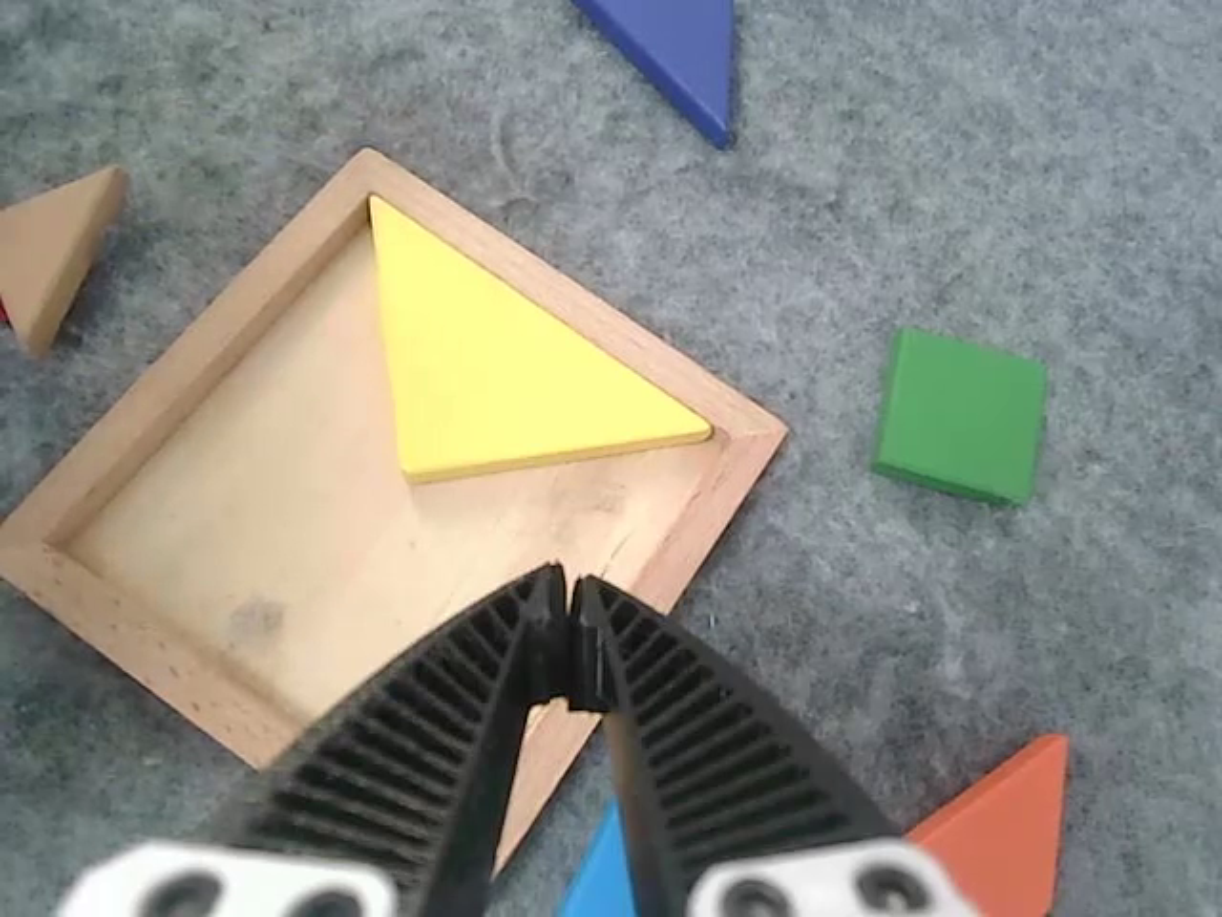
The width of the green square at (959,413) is 4 cm.
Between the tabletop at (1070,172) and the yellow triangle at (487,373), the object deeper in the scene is the tabletop.
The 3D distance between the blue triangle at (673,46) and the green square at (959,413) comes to 12 cm.
